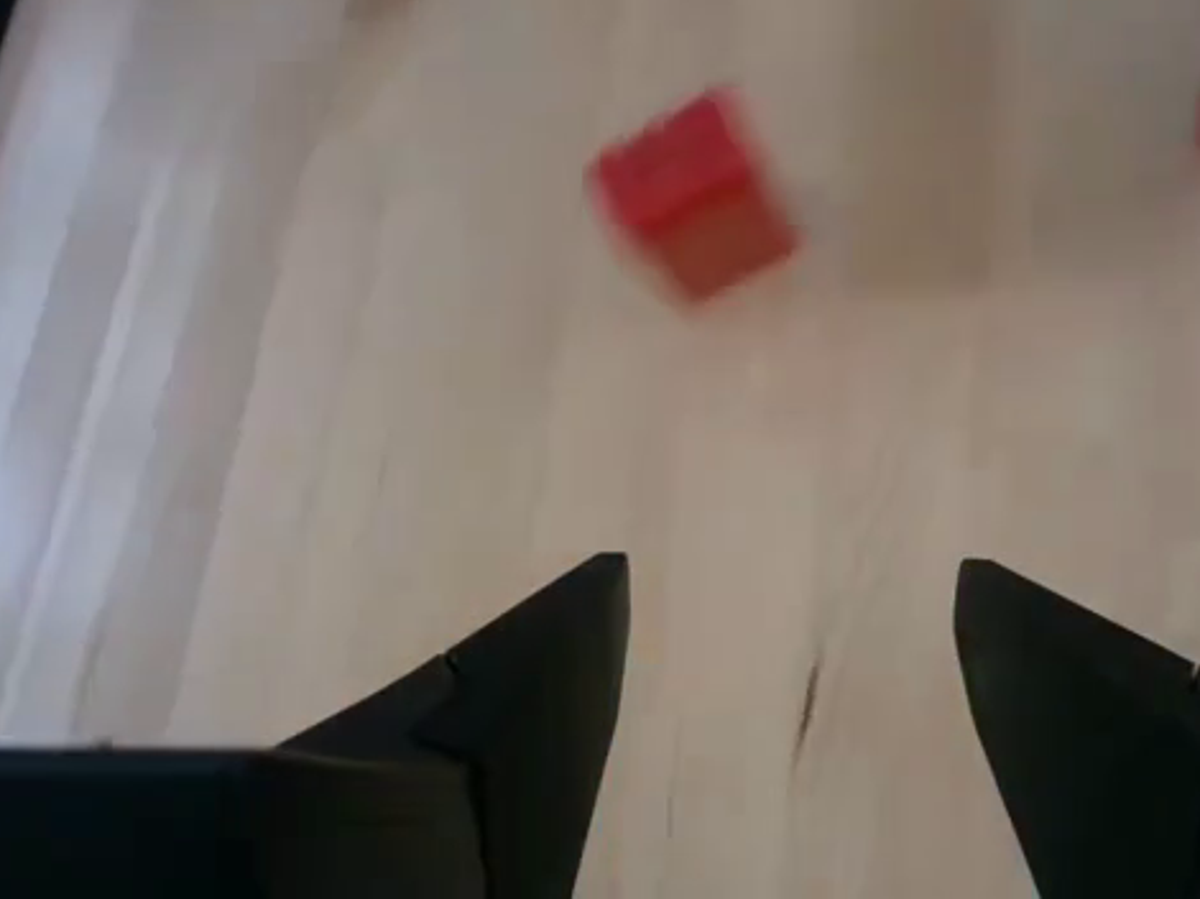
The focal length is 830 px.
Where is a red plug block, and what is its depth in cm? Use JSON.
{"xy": [680, 182], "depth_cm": 22.5}
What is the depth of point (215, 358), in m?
0.343
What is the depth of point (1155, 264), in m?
0.234
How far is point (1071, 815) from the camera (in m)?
0.078
